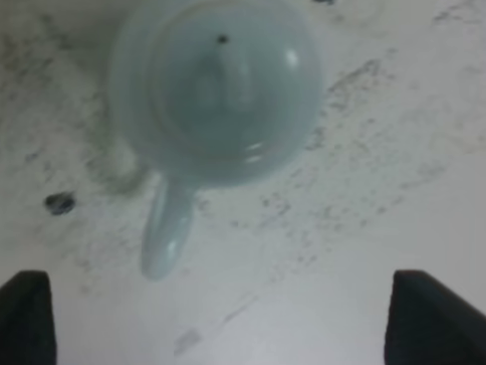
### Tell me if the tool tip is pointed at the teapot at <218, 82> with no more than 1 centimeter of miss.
No

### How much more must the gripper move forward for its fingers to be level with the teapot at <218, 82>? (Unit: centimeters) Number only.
7.1

